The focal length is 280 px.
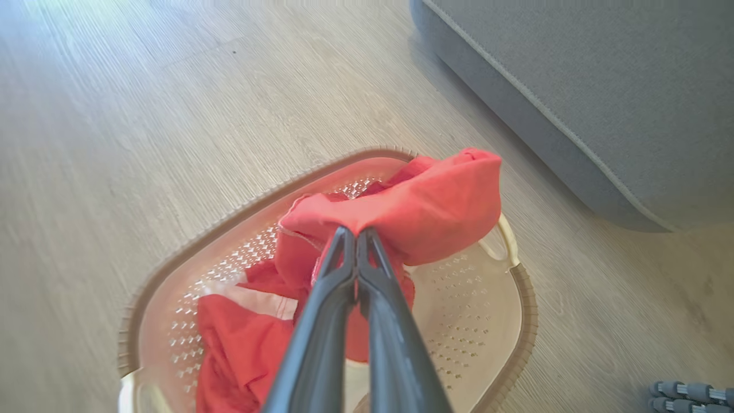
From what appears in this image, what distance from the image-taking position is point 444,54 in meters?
0.478

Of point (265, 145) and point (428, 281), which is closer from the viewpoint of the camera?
point (428, 281)

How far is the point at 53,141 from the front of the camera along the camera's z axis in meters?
0.374

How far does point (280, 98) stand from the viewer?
46.1 cm

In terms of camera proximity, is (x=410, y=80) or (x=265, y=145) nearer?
(x=265, y=145)

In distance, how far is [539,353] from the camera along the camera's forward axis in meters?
0.378

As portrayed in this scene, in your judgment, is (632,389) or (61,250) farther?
(632,389)

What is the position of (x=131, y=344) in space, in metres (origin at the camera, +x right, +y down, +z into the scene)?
(-0.160, 0.100, 0.187)

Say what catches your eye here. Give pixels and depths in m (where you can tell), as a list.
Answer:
- clothing (441, 203)
- grey seat (601, 97): 0.320 m
- wooden floor (144, 115): 0.411 m
- basket (524, 310): 0.240 m

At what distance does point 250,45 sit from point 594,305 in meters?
0.710

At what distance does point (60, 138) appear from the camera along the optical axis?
0.377m

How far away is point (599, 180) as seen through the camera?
37.5cm

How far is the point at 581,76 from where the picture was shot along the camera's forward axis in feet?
1.065

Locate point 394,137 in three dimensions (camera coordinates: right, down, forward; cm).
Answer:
(5.0, -10.2, 47.0)

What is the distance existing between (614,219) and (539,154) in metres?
0.142

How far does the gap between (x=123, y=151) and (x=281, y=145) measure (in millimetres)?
218

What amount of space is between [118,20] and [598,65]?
2.392 feet

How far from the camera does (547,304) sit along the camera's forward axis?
1.331ft
